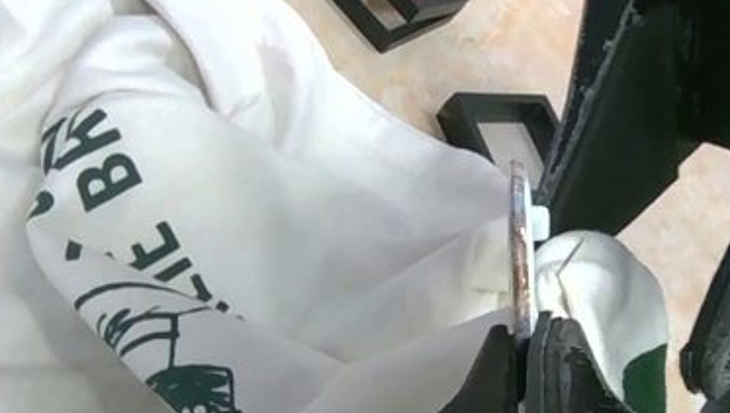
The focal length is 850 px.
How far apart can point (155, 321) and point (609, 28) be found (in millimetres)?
163

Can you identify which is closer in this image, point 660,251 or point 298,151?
point 298,151

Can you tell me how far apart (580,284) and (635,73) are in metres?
0.057

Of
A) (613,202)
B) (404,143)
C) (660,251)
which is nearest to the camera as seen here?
(613,202)

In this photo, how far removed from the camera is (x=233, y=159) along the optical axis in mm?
368

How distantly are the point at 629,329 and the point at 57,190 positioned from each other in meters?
0.213

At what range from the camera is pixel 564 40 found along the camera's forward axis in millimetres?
562

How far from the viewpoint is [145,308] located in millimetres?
275

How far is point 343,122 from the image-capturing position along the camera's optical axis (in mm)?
428

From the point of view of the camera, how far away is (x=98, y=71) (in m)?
0.360

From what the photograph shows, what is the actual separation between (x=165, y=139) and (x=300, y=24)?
0.100 meters

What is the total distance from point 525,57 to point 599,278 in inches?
15.36

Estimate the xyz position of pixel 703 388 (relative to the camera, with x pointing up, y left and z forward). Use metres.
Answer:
(-0.035, -0.064, 0.152)

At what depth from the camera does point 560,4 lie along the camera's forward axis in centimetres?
58.2

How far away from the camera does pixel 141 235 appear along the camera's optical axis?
0.330 m

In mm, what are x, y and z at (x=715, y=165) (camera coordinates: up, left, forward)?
(30, -248, 568)

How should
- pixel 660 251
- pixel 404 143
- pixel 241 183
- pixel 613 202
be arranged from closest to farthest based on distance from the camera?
1. pixel 613 202
2. pixel 241 183
3. pixel 404 143
4. pixel 660 251

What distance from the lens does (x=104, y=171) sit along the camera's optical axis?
0.324 meters

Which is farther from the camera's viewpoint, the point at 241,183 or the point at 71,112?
the point at 241,183

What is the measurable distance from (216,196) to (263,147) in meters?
0.038

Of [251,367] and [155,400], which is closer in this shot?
[251,367]

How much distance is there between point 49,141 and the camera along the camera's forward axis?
0.330 meters

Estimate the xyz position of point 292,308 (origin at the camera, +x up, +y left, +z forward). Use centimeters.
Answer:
(-4.2, 2.8, 36.0)
